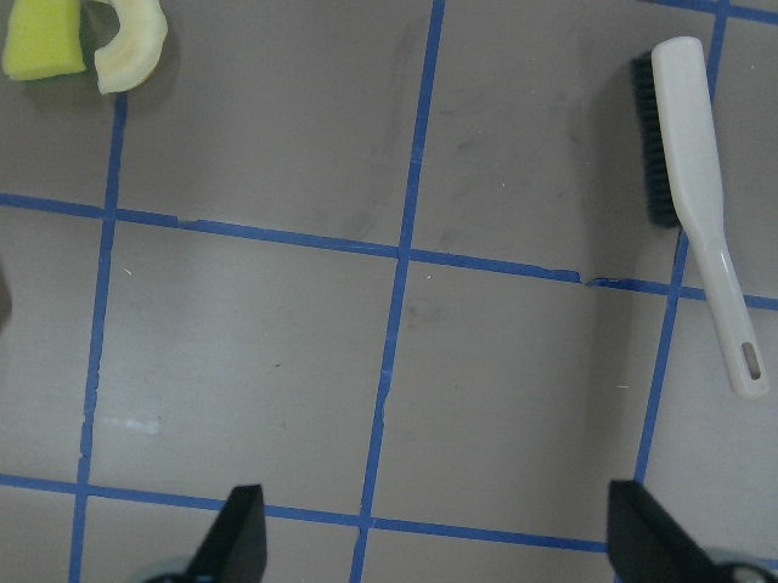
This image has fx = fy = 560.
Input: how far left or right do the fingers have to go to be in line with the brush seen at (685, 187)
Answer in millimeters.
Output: Just about 211 mm right.
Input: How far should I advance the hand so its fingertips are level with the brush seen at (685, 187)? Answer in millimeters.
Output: Roughly 280 mm.
